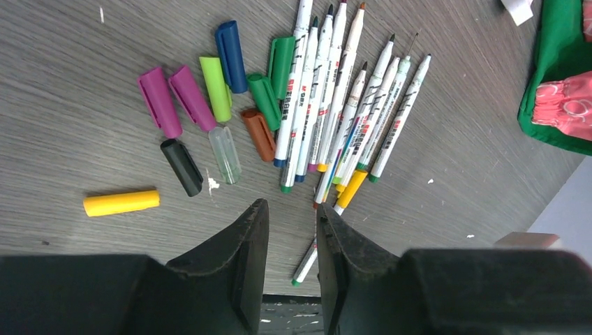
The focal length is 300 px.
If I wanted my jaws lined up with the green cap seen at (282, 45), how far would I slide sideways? Maybe 6 mm to the left.
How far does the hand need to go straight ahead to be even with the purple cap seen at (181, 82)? 66 mm.
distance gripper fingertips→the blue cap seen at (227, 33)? Around 105 mm, I'd say.
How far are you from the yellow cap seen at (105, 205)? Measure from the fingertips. Estimated at 118 mm.
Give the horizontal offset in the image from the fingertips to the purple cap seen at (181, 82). It comes to 63 mm to the left.
